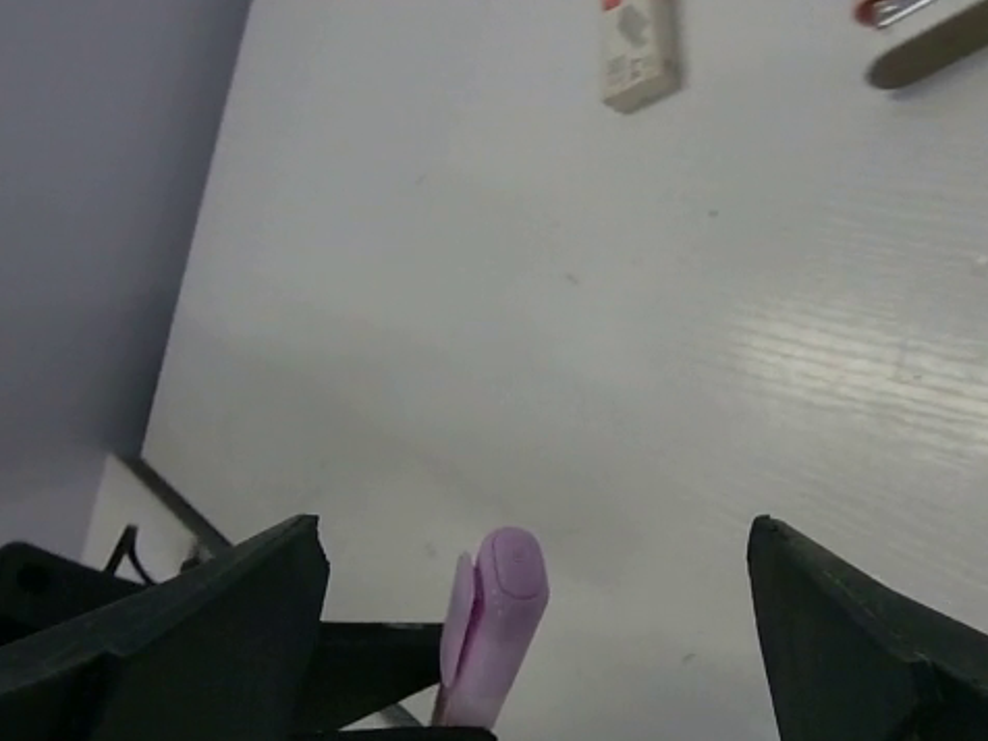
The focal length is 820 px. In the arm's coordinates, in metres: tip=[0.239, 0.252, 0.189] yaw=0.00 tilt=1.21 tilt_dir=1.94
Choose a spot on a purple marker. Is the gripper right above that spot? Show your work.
Purple marker: pixel (499, 592)
Going straight down, the gripper lands at: (899, 563)
Offset right in the picture ≈ -0.019 m
Offset up in the picture ≈ -0.010 m
Picture right, in the arm's axes = (cos(yaw), sin(yaw)) = (cos(0.00), sin(0.00)) = (1.000, 0.000)
Picture up, in the arm's axes = (-sin(yaw), cos(yaw)) = (0.000, 1.000)
Move = offset right × picture right + offset up × picture up = -0.019 × (1.000, 0.000) + (-0.010) × (0.000, 1.000) = (-0.019, -0.010) m
Target = tip + move = (0.239, 0.252) + (-0.019, -0.010) = (0.220, 0.242) m
Distance to move = √((-0.019)² + (-0.010)²) = 0.021 m
Lined up (within 0.02 m)? 0.021 ≥ 0.02, so no
